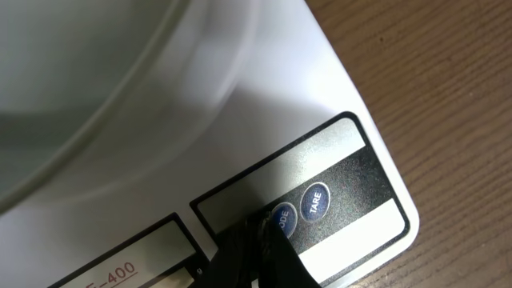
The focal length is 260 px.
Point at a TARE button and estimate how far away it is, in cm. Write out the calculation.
Location: (315, 200)
Edges: (315, 182), (315, 221)
Apparent size = 221 − 182 = 39 px
Actual size ≈ 1.5 cm
Depth = focal length × actual size / apparent size = 260 × 1.5 / 39 = 10.0 cm
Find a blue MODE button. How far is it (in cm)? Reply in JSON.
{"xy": [283, 212], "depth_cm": 9.6}
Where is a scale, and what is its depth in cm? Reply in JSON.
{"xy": [289, 158], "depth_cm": 9.4}
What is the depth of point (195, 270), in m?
0.095
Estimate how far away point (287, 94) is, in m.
0.093
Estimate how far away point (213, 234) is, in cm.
9.5
